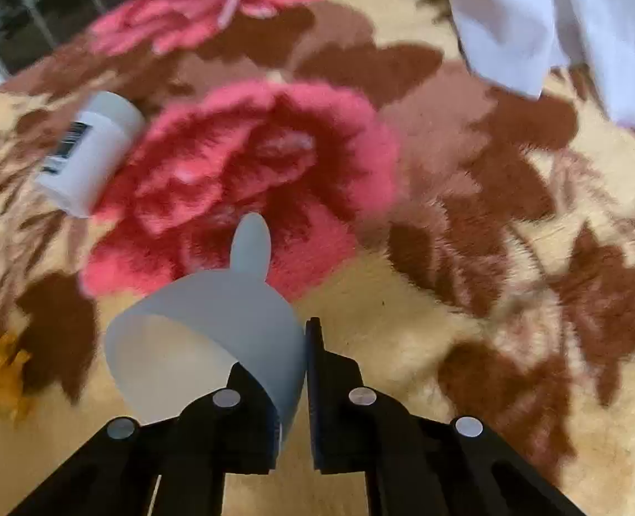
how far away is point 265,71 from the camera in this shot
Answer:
Approximately 227 millimeters.
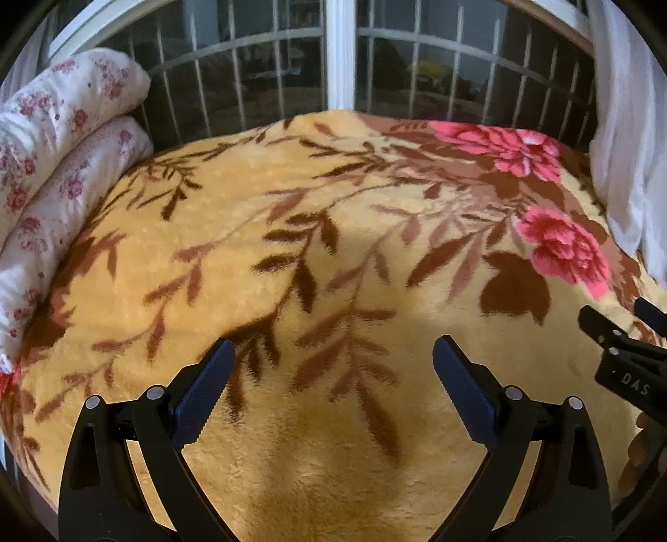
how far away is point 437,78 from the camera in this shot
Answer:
Approximately 459 millimeters.
